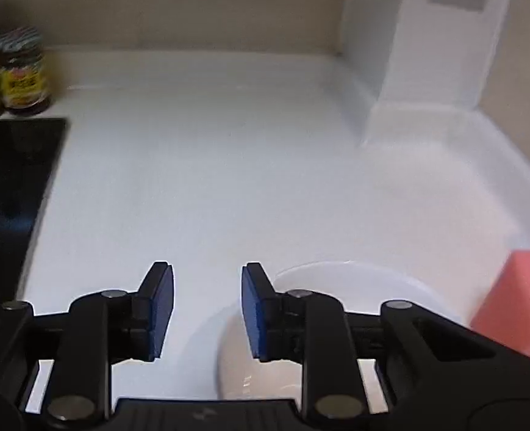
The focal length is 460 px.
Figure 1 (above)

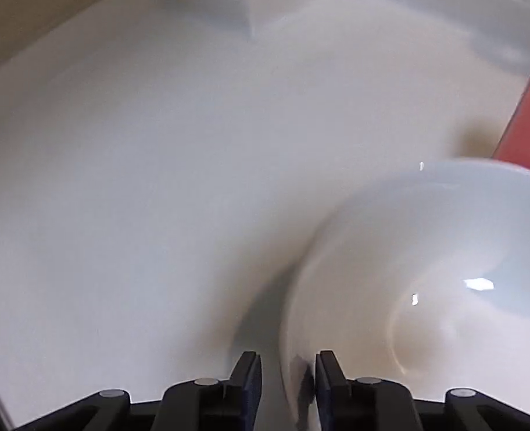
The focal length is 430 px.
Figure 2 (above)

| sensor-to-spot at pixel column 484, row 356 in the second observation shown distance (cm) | 19 |
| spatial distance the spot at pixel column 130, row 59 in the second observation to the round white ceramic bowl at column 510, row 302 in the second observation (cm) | 40 |
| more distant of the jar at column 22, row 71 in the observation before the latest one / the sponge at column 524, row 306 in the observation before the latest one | jar |
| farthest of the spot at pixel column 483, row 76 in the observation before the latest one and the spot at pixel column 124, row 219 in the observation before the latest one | spot at pixel column 483, row 76 in the observation before the latest one |
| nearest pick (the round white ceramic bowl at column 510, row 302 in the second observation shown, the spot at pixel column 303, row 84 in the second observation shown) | round white ceramic bowl at column 510, row 302 in the second observation shown |
